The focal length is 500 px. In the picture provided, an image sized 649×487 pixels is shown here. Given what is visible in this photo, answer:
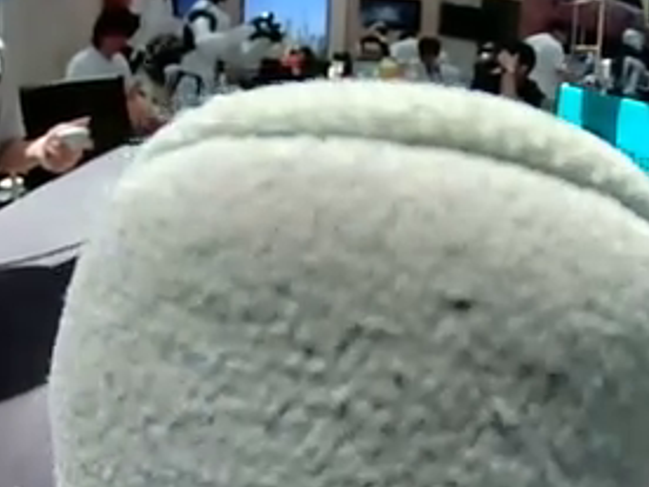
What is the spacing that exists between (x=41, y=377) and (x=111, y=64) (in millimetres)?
2798

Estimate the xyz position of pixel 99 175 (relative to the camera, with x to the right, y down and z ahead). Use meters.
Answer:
(-0.284, -0.099, 0.592)

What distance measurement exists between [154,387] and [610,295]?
0.04 meters

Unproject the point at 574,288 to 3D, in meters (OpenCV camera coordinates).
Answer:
(0.022, 0.003, 0.039)

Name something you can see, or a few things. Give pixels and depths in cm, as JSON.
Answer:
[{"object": "shoe", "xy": [360, 464], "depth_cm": 3.9}]

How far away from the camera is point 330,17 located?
5423 mm

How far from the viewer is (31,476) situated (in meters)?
0.14

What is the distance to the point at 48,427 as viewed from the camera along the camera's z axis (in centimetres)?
16.3

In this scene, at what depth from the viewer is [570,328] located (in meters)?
0.04

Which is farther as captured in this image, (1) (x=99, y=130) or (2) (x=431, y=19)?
(2) (x=431, y=19)

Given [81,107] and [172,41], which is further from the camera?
[172,41]

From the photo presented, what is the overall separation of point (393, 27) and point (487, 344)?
6042 mm

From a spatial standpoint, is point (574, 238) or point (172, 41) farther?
point (172, 41)

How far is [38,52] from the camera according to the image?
309.1 centimetres

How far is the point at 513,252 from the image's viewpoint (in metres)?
0.04

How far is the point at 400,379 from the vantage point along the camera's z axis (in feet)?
0.13

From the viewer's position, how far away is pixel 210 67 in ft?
9.78

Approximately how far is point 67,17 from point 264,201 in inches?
169.45
